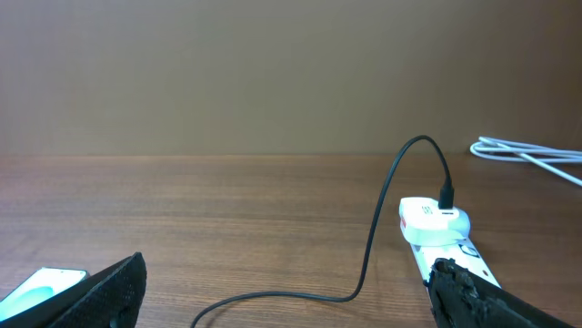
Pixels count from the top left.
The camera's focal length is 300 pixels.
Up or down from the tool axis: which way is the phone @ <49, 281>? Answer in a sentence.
In the gripper frame, the vertical direction toward the phone @ <49, 281> is down.
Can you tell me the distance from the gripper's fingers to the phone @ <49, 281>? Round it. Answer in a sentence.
The phone @ <49, 281> sits 0.38 m from the gripper's fingertips.
